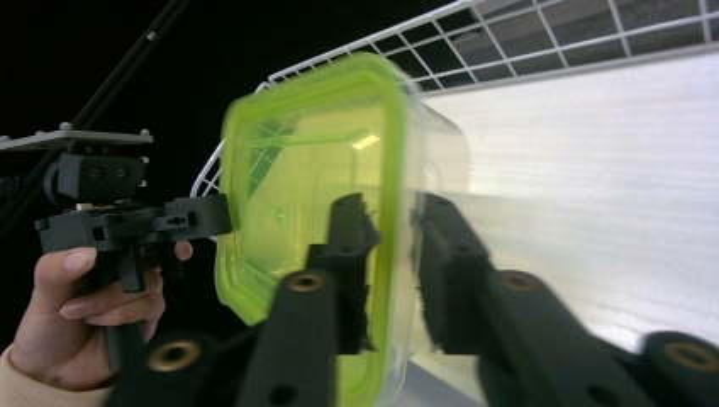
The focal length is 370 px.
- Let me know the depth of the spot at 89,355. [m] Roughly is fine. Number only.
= 0.26
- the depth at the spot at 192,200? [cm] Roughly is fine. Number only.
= 22
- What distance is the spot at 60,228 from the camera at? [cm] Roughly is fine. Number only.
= 23
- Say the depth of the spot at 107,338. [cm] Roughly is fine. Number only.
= 26
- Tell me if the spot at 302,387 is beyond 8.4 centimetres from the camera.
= no
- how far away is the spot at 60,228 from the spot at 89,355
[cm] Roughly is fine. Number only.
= 10
